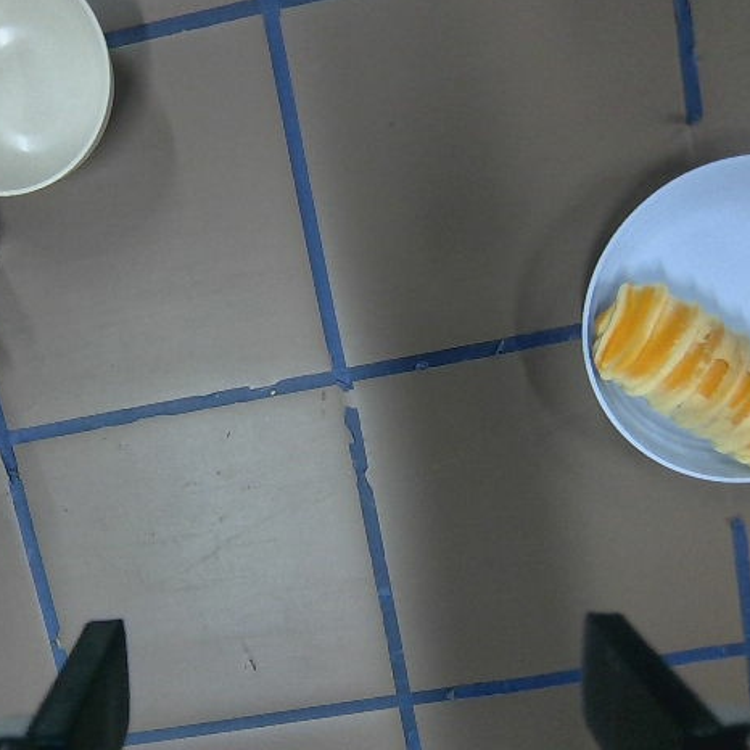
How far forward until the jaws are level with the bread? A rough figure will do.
Approximately 28 centimeters.
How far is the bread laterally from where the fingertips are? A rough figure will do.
Right: 24 centimeters.
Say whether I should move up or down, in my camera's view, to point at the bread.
Up.
